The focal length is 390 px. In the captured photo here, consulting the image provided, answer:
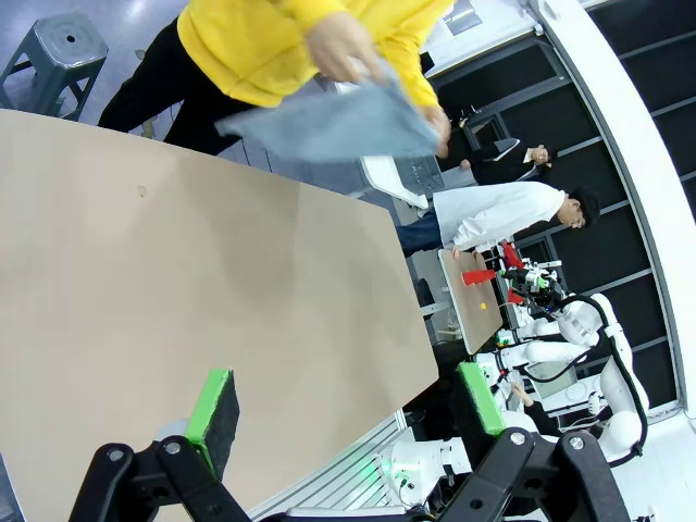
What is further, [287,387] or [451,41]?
[451,41]

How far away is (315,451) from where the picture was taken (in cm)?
65.1

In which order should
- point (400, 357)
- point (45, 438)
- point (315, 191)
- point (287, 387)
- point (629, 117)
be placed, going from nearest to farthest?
1. point (45, 438)
2. point (287, 387)
3. point (315, 191)
4. point (400, 357)
5. point (629, 117)

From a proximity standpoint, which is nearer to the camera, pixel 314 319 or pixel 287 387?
pixel 287 387

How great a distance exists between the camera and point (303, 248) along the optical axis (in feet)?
2.740

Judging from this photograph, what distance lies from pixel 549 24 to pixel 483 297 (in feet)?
11.637

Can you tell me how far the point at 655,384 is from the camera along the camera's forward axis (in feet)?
10.710

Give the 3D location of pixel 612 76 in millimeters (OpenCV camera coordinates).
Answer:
(2951, -2119, 3284)

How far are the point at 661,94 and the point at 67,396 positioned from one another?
16.774 feet

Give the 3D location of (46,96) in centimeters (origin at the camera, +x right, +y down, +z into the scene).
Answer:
(-95.2, -54.3, 89.7)

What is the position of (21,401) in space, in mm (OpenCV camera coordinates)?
(-341, 140, 292)

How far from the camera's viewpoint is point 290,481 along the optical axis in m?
0.574

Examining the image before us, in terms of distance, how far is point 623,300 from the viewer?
3.502 metres

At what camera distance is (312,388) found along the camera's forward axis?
704mm

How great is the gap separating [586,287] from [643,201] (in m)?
1.140

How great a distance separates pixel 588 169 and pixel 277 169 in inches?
133.18

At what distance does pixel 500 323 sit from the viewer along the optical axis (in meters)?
2.687

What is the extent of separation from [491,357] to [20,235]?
222.9cm

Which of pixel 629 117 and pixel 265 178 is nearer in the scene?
pixel 265 178

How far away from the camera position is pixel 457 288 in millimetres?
2033

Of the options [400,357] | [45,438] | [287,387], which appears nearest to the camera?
[45,438]

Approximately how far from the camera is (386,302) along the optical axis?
107.9cm

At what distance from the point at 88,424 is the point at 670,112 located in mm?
5020
